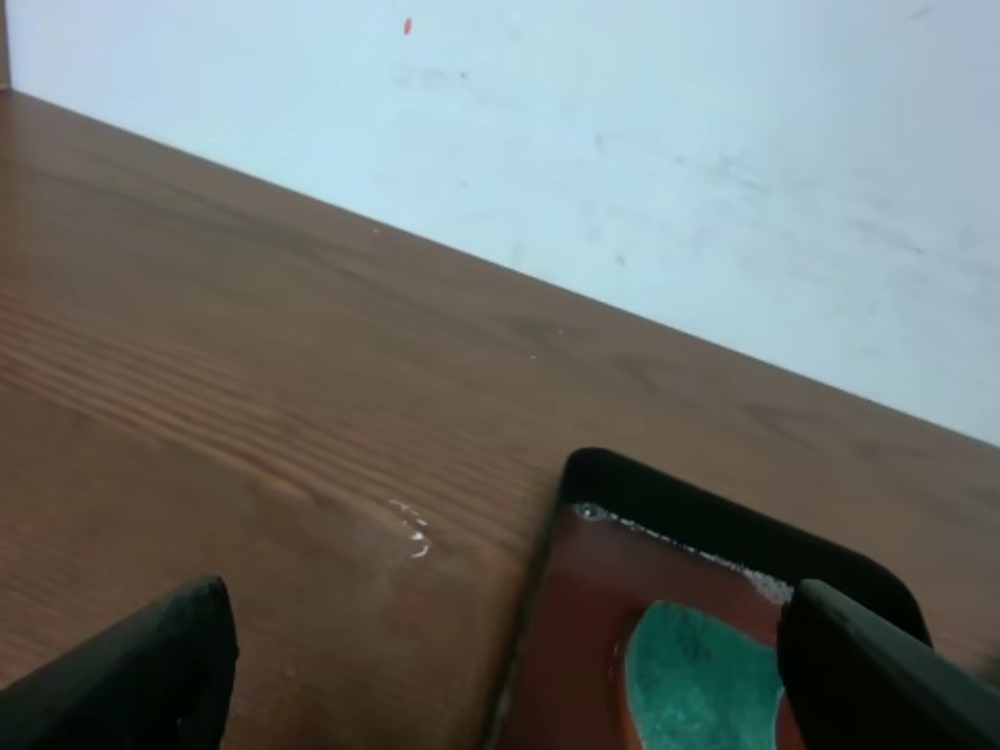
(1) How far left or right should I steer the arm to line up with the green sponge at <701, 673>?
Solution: right by 7.6 cm
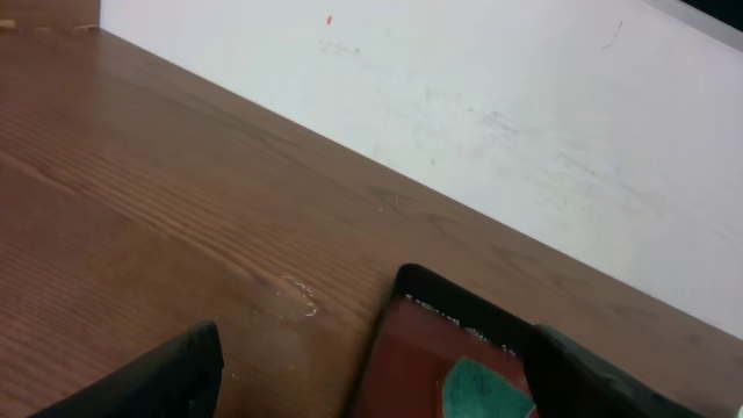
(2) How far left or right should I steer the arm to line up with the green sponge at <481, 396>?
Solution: right by 7.7 cm
